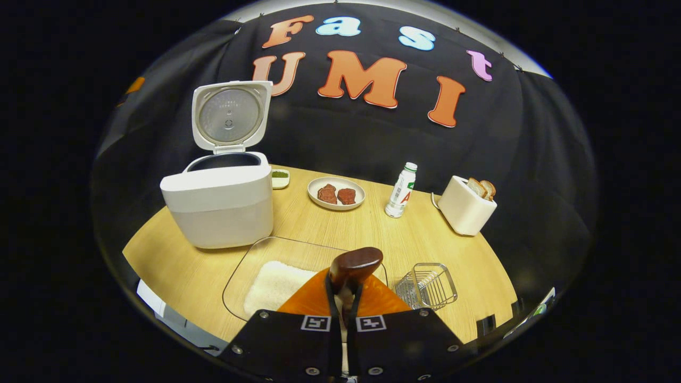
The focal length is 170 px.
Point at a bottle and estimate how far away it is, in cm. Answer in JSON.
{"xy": [403, 188], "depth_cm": 48.1}
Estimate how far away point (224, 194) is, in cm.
22.3
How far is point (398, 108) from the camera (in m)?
0.659
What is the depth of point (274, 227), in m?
0.409
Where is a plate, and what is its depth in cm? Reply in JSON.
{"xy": [341, 184], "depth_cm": 68.9}
